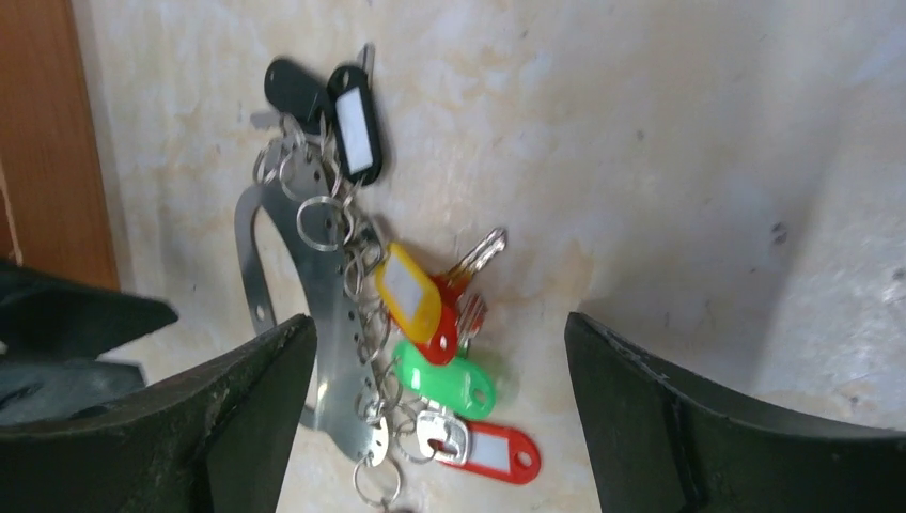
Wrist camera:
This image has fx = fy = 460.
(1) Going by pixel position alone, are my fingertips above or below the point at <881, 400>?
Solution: Above
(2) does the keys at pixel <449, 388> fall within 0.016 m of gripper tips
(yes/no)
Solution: No
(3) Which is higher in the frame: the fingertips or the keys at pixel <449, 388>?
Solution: The fingertips
